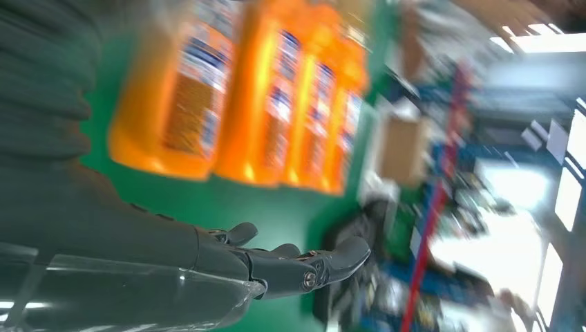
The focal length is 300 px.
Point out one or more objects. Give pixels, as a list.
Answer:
- bottles (229,97)

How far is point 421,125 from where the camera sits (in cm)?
89.6
